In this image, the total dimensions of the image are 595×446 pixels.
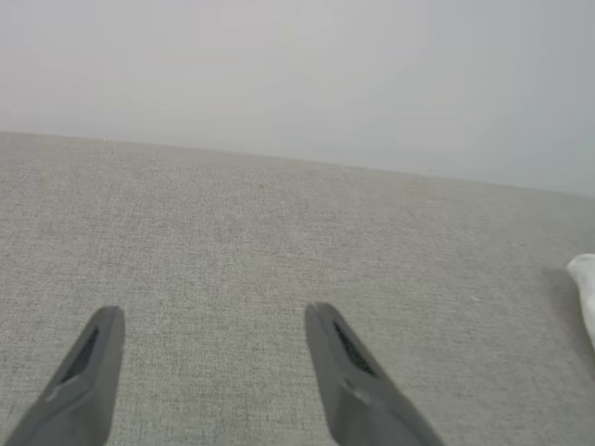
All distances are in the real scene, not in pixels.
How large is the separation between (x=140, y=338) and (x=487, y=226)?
0.806ft

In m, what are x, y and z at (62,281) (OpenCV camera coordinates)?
(-0.116, 0.029, 0.209)

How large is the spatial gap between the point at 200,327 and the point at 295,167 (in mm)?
197

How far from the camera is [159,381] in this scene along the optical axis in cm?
17.4

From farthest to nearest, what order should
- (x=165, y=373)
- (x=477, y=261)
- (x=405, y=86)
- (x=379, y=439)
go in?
(x=405, y=86) > (x=477, y=261) > (x=165, y=373) > (x=379, y=439)

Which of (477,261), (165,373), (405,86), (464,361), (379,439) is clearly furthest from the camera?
(405,86)

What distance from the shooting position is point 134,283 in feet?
0.708

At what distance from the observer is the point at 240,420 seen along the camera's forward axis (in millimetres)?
168

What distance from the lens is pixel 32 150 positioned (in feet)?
1.067

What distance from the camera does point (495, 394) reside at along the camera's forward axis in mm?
205

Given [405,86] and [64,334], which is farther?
[405,86]

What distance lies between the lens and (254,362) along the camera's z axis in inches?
7.52

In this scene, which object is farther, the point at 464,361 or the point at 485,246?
the point at 485,246

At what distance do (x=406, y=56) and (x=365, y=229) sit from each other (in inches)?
11.25

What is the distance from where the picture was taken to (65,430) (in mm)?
64

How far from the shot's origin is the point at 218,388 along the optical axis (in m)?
0.177

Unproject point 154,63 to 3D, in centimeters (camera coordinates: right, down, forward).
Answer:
(-14.6, -16.4, 45.8)

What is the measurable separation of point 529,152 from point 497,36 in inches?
6.38

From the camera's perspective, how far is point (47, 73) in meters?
0.442

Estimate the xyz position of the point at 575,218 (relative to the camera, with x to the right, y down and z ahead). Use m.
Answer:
(0.205, -0.003, 0.375)

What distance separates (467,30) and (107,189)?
0.406 m

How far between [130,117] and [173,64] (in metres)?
0.075
